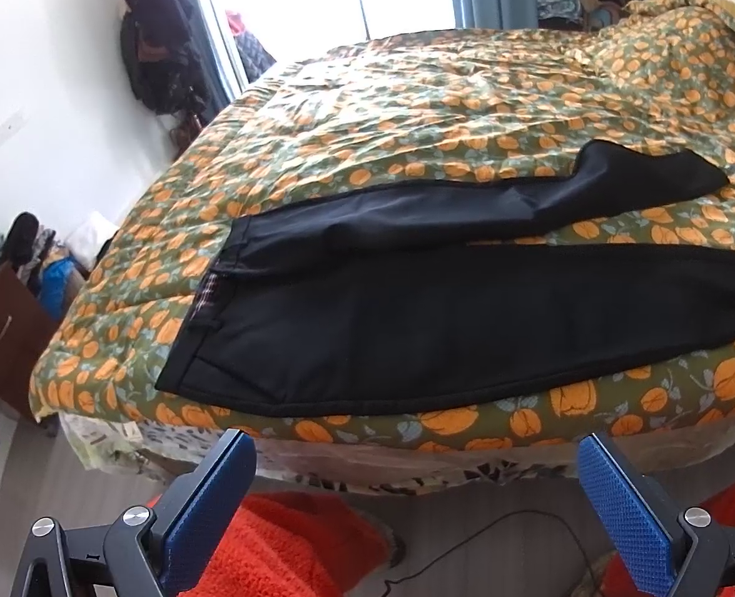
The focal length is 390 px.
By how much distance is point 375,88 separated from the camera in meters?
1.024

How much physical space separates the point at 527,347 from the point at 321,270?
263 mm

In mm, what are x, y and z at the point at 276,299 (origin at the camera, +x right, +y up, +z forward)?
(-113, -1, 467)

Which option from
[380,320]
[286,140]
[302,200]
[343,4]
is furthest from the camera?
[343,4]

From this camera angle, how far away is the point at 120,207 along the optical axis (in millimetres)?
2023

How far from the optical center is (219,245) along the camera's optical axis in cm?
62.3

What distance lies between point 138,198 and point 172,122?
2.226ft

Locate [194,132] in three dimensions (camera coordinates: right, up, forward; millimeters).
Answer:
(-1279, 1206, 2432)

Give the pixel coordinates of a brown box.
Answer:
[0,329]

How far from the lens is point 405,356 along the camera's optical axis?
37.2cm

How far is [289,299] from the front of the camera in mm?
460

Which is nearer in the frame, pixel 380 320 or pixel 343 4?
pixel 380 320

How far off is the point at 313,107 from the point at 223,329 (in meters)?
0.809

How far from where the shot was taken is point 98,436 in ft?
1.758

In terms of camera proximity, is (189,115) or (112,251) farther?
(189,115)

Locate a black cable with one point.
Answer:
(475, 534)

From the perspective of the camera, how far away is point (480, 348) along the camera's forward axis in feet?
1.187

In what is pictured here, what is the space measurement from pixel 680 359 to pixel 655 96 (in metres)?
0.884

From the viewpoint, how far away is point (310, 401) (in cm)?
35.9
